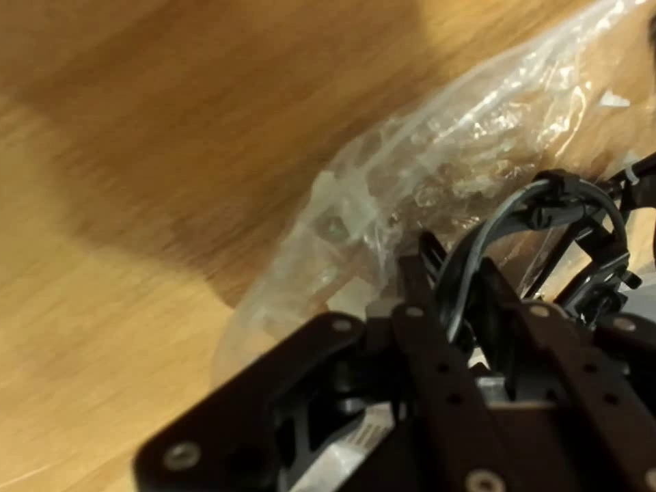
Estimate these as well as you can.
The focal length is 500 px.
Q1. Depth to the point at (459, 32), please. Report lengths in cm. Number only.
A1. 12.8

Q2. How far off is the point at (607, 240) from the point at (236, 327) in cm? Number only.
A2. 14.1

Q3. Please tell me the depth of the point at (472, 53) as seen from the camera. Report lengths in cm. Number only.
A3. 13.4

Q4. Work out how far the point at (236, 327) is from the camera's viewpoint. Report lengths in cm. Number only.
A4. 17.2

